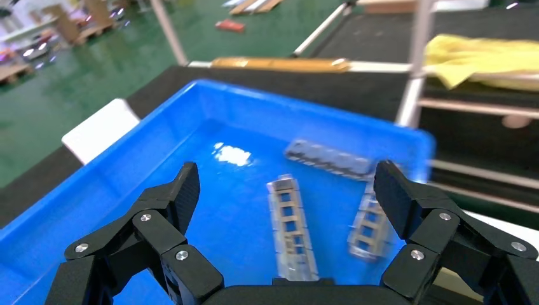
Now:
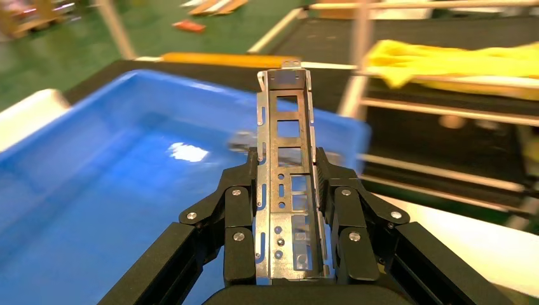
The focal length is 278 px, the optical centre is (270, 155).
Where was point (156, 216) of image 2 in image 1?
[221, 223]
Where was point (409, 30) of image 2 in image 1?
[465, 22]
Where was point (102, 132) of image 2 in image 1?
[168, 140]
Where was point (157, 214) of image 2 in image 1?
[221, 221]
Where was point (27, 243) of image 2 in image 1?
hidden
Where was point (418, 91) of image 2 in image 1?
[479, 91]
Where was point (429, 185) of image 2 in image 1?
[486, 191]
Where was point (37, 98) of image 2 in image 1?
[113, 109]
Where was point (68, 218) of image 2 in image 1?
hidden
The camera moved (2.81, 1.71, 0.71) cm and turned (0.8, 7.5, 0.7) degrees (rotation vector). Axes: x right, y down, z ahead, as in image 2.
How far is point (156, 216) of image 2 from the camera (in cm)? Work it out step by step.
In image 1: (221, 223)
Lens distortion: small
Without the rotation = (221, 223) rotated by (-0.8, -7.5, -0.7) degrees = (183, 230)
Parallax in x = 183 - 156 = 27 px
Pixels from centre = 183 - 270 = -87 px
Depth = (focal length * move right - pixels from centre * move ahead) / parallax = (278 * 2.81 - (-87) * 0.71) / 27 = (781.18 - (-61.77)) / 27 = 842.95 / 27 = 31.2 cm
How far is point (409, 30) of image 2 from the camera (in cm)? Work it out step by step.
In image 1: (465, 22)
Lens distortion: small
Without the rotation = (465, 22) rotated by (-0.8, -7.5, -0.7) degrees = (413, 35)
Parallax in y = 35 - 30 = 5 px, too small to triangulate
Depth by eye ≈ 129.6 cm
